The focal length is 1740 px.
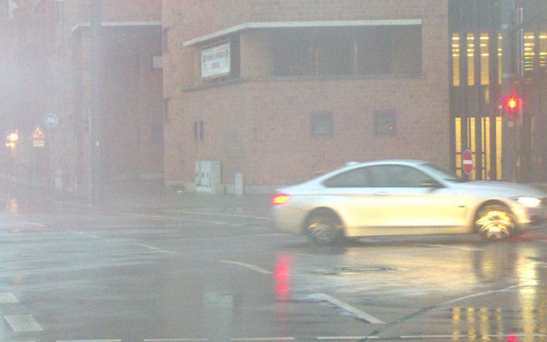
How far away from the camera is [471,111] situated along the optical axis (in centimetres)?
6700

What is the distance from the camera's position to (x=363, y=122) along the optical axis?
66.6 metres

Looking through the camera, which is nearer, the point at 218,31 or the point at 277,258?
the point at 277,258

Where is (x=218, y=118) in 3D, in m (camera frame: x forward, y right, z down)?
(74.50, -2.33, -2.23)

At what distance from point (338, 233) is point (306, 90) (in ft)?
126

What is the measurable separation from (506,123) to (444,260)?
128ft

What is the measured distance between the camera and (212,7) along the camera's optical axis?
75421mm

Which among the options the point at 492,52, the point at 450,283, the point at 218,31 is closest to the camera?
the point at 450,283

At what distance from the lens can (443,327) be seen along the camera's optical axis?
27863 millimetres

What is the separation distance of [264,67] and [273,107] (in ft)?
7.11

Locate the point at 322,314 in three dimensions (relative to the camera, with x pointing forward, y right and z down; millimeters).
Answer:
(28383, 808, 2328)

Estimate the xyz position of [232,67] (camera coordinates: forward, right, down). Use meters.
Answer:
(72.36, -1.70, -4.29)

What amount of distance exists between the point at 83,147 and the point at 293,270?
51324mm

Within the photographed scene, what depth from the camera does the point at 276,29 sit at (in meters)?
68.3

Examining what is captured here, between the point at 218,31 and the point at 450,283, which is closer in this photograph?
the point at 450,283

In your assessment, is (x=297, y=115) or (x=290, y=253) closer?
(x=290, y=253)

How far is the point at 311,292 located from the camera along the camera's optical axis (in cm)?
2859

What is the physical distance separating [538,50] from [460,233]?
31.1 meters

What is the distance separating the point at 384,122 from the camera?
218 feet

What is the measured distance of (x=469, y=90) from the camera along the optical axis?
67.0m

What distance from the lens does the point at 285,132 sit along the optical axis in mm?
66779

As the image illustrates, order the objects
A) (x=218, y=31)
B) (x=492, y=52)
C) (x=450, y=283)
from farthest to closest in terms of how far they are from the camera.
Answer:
1. (x=218, y=31)
2. (x=492, y=52)
3. (x=450, y=283)

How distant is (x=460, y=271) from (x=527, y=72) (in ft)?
103
